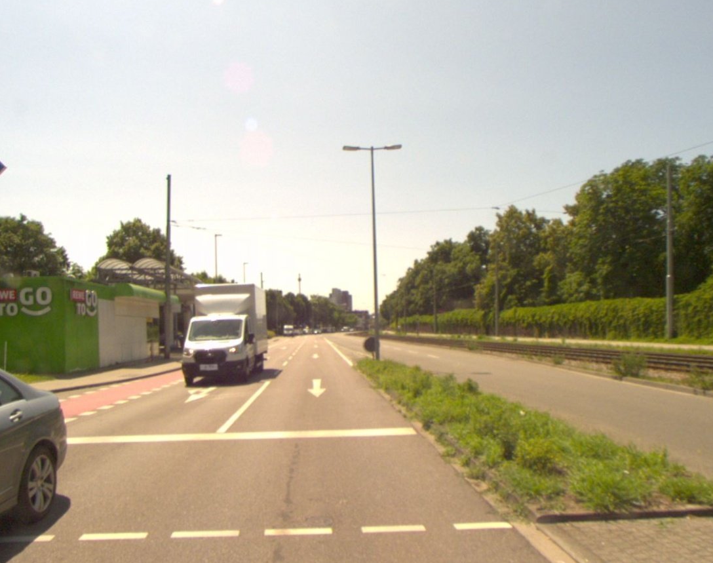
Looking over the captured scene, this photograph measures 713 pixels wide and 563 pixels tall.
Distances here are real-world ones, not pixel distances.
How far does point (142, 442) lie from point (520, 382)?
440 inches

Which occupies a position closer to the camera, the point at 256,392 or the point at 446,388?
the point at 446,388

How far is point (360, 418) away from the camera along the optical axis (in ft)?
35.0

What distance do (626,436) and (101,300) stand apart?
22955 mm

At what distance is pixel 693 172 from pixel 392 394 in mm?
42192

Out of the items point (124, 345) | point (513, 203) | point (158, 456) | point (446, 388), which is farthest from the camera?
point (513, 203)

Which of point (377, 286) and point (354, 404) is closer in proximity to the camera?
point (354, 404)

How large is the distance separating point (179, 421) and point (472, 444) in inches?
245

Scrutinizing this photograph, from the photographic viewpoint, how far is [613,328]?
44.1m

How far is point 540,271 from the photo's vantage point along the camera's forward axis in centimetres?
6915

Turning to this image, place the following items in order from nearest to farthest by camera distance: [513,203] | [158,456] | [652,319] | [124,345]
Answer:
[158,456]
[124,345]
[652,319]
[513,203]

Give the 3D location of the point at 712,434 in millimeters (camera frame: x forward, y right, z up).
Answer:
(8843, 5059, -2228)

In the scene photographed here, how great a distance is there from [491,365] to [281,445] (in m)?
16.9

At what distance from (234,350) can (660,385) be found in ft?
37.2

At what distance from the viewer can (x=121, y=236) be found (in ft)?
252

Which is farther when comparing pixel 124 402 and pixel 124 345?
pixel 124 345

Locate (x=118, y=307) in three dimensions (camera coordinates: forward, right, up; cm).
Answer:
(2866, -1186, -133)

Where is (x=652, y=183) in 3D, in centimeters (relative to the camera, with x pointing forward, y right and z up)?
(5548, 2552, 822)

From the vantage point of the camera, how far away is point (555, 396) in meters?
13.4

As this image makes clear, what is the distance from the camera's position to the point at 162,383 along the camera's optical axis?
1954cm

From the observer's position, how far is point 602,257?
50128 mm

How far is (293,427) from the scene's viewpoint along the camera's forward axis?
963 centimetres

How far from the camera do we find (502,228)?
75000 millimetres
